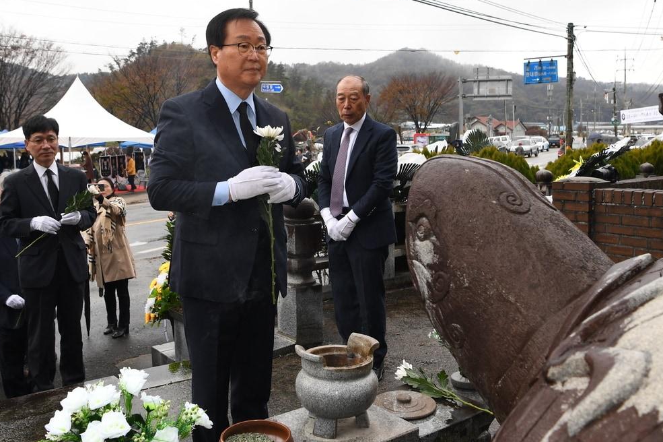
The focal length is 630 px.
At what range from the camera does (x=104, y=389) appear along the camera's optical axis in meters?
2.21

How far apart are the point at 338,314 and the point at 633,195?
3.05 metres

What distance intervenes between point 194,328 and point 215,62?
3.82ft

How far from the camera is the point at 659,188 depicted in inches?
266

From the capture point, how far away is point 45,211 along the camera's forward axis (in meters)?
4.43

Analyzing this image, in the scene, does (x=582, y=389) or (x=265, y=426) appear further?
(x=265, y=426)

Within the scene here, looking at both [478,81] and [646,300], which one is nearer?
[646,300]

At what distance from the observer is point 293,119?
4543cm

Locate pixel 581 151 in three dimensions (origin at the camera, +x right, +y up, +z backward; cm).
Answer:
(400, 112, -990)

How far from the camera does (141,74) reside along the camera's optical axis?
3242 cm

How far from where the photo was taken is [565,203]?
6.13m

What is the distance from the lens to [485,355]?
1921 mm

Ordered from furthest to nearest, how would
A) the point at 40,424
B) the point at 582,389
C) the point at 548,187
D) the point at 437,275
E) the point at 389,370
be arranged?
the point at 548,187
the point at 389,370
the point at 40,424
the point at 437,275
the point at 582,389

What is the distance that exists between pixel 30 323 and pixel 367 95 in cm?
275

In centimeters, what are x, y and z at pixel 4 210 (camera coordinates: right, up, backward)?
(-223, 7, -437)

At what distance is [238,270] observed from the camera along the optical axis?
270cm

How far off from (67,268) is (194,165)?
2.18 metres

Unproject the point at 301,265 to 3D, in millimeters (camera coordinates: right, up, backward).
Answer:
(-239, -354, -5037)

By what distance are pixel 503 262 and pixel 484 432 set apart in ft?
5.06

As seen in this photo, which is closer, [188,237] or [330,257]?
[188,237]

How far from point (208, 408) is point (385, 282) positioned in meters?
4.26

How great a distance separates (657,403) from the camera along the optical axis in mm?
1202

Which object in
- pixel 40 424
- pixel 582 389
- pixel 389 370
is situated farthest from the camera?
pixel 389 370
